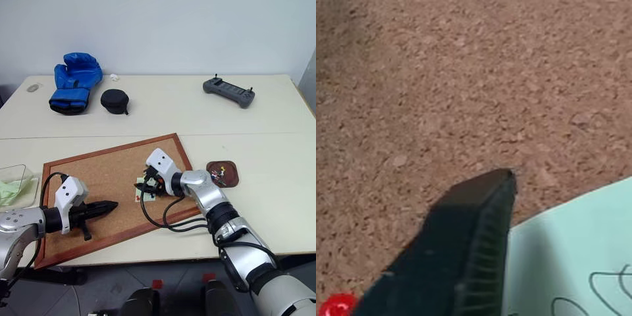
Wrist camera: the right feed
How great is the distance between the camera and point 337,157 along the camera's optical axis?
0.141 meters

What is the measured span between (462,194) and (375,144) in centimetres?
4.4

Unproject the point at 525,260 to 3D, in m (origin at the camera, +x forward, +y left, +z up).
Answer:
(0.111, -0.010, -0.020)

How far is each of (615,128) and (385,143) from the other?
0.056 metres

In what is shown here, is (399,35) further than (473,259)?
Yes

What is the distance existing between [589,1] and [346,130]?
0.077 meters

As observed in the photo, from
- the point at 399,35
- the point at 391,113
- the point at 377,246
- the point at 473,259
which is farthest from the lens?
the point at 399,35

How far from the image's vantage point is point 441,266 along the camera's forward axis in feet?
0.267

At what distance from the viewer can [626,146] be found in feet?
0.403

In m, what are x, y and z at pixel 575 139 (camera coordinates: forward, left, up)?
(0.128, -0.024, 0.005)

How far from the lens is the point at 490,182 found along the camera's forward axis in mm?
109

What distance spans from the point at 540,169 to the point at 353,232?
4.2 centimetres

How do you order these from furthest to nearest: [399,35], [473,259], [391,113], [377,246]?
[399,35], [391,113], [377,246], [473,259]

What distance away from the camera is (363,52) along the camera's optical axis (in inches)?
6.56

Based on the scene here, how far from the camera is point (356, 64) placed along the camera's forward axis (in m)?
0.164

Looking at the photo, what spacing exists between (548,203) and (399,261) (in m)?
0.044

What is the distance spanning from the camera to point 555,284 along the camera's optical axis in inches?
4.17

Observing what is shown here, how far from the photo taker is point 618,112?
0.130 meters

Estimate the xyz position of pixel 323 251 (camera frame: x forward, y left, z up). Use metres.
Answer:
(0.124, 0.031, -0.020)

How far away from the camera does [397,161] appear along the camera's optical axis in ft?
0.446

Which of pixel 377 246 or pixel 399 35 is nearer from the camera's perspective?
pixel 377 246

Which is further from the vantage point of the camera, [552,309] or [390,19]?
[390,19]
